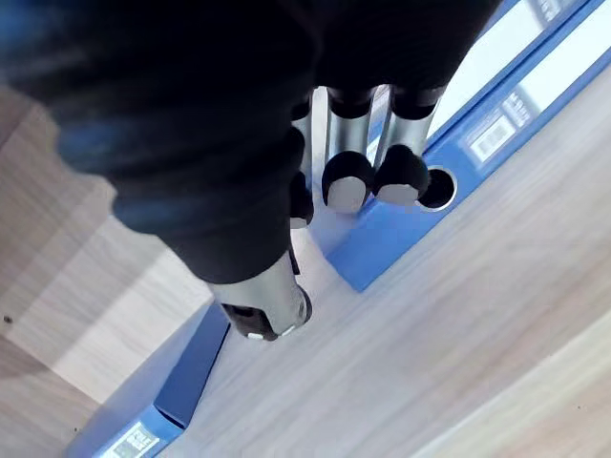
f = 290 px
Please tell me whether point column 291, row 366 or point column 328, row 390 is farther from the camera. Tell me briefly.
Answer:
Point column 291, row 366 is the farther one.
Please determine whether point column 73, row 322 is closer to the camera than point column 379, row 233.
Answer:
No
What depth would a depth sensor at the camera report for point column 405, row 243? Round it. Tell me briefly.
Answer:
I'd estimate 21 centimeters.
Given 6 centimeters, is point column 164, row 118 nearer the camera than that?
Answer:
Yes
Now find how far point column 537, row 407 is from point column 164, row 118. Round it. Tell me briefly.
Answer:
Around 14 centimeters, point to point.
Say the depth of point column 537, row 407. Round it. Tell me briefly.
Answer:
Close to 10 centimeters.
